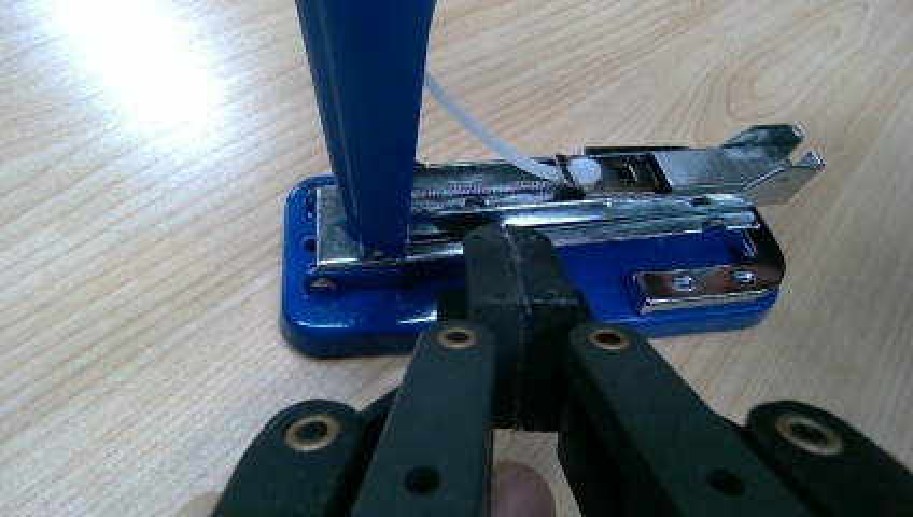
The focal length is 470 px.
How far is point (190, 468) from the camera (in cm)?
9.4
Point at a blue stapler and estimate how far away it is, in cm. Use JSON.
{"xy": [657, 231], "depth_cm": 11.9}
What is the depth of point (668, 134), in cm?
17.6
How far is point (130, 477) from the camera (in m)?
0.092
